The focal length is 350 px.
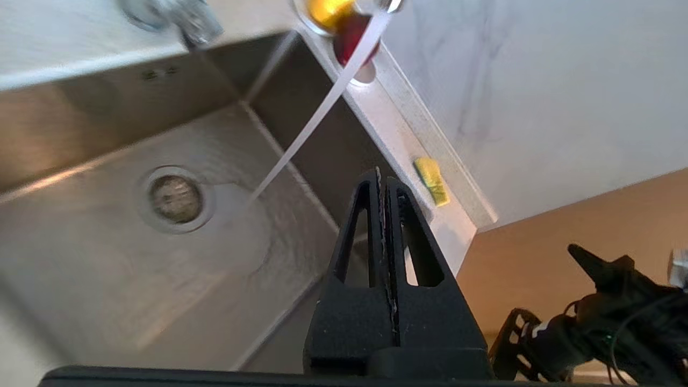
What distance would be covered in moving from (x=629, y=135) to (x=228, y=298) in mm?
674

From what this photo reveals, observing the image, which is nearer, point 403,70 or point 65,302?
point 65,302

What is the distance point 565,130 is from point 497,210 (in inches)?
7.89

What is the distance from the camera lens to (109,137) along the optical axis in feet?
1.595

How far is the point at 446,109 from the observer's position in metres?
0.658

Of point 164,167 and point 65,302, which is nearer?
point 65,302

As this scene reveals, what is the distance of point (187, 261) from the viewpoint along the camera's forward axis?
545 mm

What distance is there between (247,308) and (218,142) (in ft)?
1.027

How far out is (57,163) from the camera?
451 mm

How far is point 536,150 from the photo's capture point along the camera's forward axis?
1.996 ft

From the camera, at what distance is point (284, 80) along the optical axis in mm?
671

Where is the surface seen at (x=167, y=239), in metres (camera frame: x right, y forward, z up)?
(-0.273, 0.537, -0.067)

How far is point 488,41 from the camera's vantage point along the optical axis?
0.567 metres

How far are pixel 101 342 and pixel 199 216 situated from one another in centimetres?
22.1

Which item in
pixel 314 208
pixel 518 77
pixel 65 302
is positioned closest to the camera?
pixel 65 302

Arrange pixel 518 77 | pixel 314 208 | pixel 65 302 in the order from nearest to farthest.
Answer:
1. pixel 65 302
2. pixel 518 77
3. pixel 314 208

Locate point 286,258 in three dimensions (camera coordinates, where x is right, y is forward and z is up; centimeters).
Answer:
(-11.0, 66.7, -11.9)

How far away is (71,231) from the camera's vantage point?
0.460 m

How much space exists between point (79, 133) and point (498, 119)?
2.074 ft

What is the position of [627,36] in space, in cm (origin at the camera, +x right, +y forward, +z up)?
(38.6, 47.2, 21.8)

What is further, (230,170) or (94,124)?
(230,170)

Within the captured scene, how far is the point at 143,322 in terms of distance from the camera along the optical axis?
474 mm

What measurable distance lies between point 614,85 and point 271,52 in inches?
21.56
